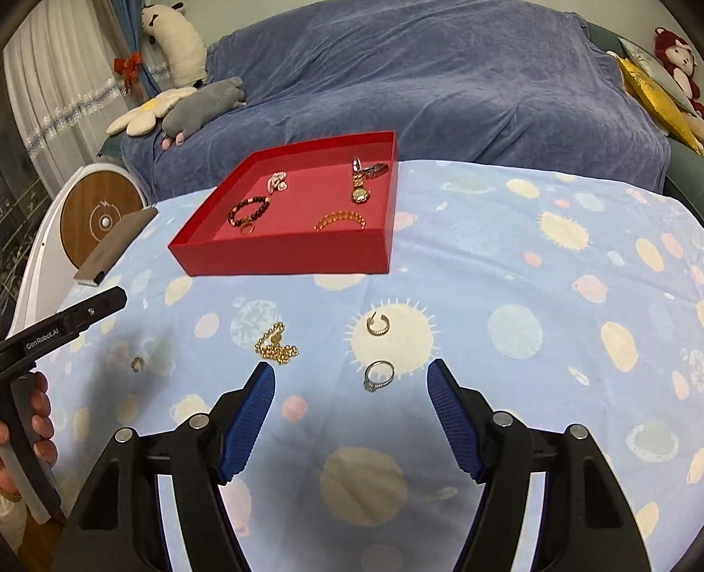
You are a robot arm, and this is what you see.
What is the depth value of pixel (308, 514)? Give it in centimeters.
I'd say 12.7 centimeters.
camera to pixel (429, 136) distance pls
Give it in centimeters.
Around 68.9 centimeters.
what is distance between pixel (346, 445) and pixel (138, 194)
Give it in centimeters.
Roughly 134.2 centimeters in a straight line.
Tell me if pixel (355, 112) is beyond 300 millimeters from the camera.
yes
